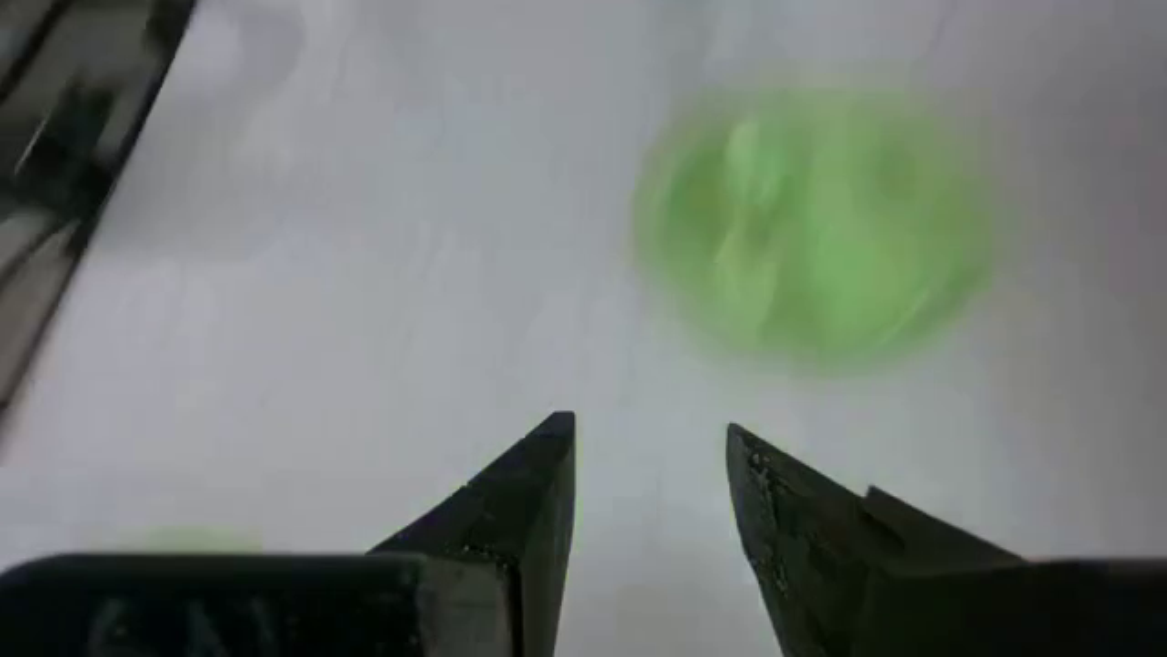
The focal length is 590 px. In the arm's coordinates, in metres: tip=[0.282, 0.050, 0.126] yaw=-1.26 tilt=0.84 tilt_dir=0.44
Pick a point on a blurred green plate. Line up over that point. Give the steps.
Blurred green plate: pixel (814, 230)
Where the gripper would land: (663, 538)
Error right in the picture: about 0.078 m
Error up in the picture: about 0.134 m
Picture right, in the arm's axes = (cos(yaw), sin(yaw)) = (cos(-1.26), sin(-1.26)) = (0.306, -0.952)
Picture up, in the arm's axes = (-sin(yaw), cos(yaw)) = (0.952, 0.306)
Move = error right * picture right + error up * picture up = 0.078 * (0.306, -0.952) + 0.134 * (0.952, 0.306) = (0.151, -0.033) m
New position = tip + move = (0.282, 0.050) + (0.151, -0.033) = (0.433, 0.017) m
Distance to move = sqrt(0.151^2 + (-0.033)^2) = 0.155 m
Lined up before moving (within 0.02 m)? 0.155 >= 0.02, so no
